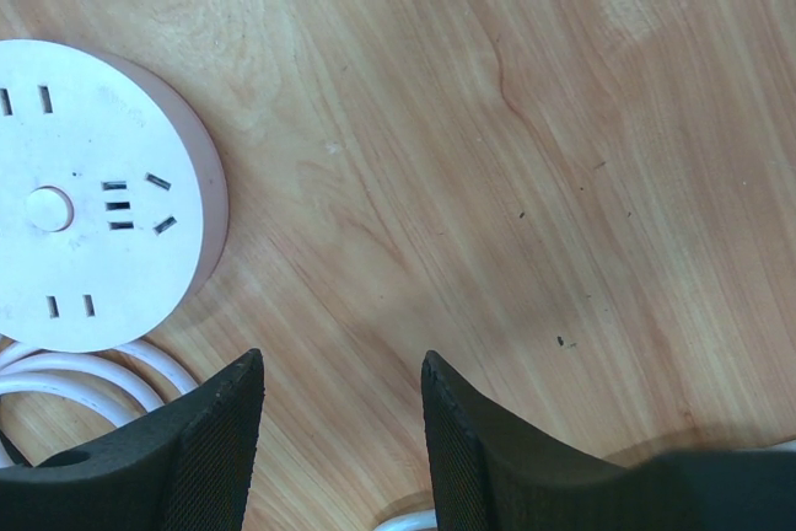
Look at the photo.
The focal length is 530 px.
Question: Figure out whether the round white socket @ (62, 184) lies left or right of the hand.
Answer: left

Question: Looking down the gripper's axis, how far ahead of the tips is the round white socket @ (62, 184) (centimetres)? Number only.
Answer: 5.1

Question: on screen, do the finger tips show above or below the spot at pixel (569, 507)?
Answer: above

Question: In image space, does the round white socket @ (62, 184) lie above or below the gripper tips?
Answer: above

